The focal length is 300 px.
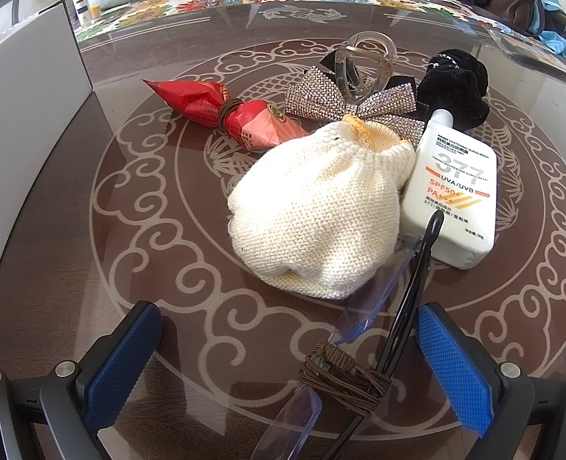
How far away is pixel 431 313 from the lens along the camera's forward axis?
3.80 inches

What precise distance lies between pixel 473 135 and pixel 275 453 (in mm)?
224

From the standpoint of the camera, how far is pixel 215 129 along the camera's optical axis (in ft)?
0.591

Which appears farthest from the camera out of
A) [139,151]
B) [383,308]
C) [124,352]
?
[139,151]

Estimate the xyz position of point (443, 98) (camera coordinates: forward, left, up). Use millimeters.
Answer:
(164, -105, 85)

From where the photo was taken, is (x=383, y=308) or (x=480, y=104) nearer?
(x=383, y=308)

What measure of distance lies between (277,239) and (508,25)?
4.175ft

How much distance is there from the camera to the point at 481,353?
6.9 cm

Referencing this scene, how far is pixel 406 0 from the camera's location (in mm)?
681

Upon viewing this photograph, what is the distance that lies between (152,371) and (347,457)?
0.080m

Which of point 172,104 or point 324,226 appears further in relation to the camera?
point 172,104

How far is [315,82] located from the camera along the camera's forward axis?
15.7cm

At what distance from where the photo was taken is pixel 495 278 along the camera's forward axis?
12.0cm

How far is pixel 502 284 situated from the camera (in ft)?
0.388

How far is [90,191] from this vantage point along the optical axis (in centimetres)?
15.4

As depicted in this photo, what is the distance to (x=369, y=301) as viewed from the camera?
10.9cm

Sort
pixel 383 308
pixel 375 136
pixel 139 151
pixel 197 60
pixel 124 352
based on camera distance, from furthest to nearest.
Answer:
pixel 197 60 → pixel 139 151 → pixel 375 136 → pixel 383 308 → pixel 124 352

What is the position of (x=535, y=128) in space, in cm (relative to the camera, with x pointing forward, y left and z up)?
(19.5, -23.6, 9.2)

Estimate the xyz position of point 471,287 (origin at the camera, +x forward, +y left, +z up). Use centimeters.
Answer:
(11.9, -8.7, -2.8)

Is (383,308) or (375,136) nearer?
(383,308)

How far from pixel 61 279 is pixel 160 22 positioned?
1.312 feet

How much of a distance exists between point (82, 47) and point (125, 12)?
22.17 inches

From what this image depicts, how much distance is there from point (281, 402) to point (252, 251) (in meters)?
0.057
